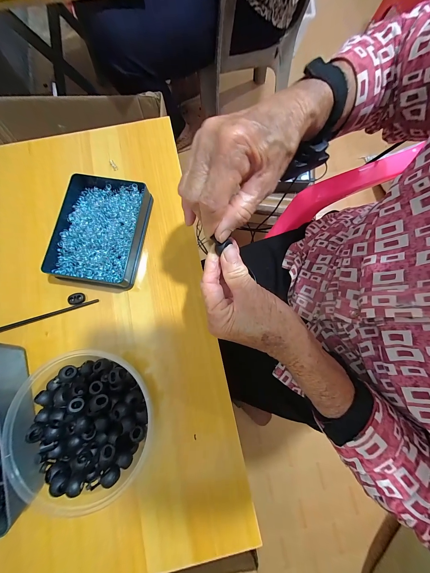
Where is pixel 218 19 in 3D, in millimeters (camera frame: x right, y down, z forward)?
(10, -662, 526)

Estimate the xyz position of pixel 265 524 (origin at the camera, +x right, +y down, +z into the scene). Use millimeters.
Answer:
(152, 718, 640)

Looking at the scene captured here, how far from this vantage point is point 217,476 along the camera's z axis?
0.248 meters

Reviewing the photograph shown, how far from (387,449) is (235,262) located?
0.710 feet

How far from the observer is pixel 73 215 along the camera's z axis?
29.4 centimetres

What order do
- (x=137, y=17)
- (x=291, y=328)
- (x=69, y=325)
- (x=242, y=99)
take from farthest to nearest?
(x=242, y=99)
(x=137, y=17)
(x=69, y=325)
(x=291, y=328)

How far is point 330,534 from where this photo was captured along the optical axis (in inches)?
25.77

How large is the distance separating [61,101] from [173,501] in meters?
0.896

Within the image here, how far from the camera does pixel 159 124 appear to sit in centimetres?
35.0

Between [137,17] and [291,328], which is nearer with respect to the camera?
[291,328]

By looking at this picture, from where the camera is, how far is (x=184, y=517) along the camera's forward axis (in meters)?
0.238

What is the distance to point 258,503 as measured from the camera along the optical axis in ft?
2.097

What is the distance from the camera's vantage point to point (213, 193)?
15.9cm

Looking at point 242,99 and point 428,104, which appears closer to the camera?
point 428,104

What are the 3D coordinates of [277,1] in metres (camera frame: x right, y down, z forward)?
(0.157, -0.722, 0.536)

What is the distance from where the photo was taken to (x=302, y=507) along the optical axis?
2.208ft

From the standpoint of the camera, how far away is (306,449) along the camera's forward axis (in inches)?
27.93

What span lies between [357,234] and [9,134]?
96.5 cm

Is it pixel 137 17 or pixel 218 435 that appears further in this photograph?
pixel 137 17

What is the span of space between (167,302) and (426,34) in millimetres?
371

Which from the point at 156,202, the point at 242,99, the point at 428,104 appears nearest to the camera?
the point at 428,104

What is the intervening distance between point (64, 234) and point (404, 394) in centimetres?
42.7

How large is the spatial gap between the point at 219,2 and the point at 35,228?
663mm
